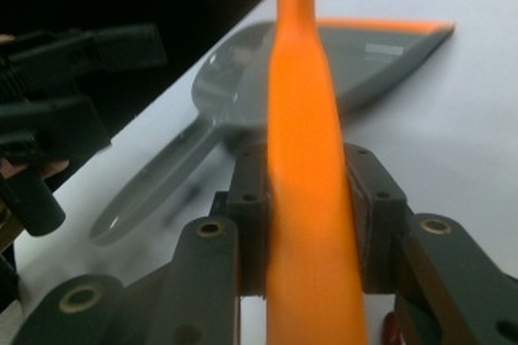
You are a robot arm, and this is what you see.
[INFO] longest extent of the handle at (146,191): 101mm.
